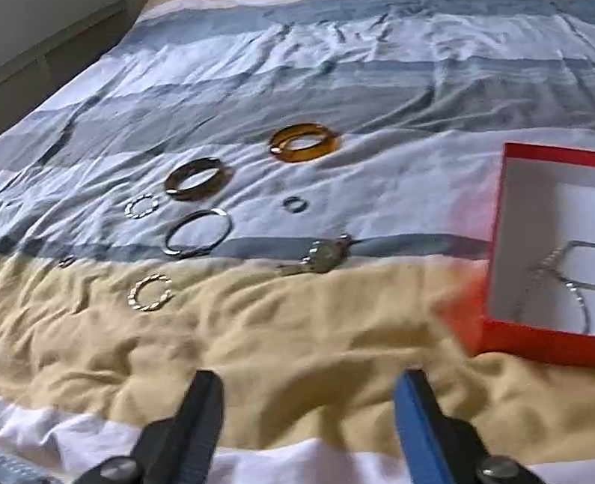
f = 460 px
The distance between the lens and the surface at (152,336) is 33 cm.
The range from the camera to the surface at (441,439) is 9 cm.
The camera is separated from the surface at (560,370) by 25 cm.
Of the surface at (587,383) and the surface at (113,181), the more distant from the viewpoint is the surface at (113,181).
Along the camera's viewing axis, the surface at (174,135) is 63 cm out.
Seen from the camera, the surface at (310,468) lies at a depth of 23 cm.
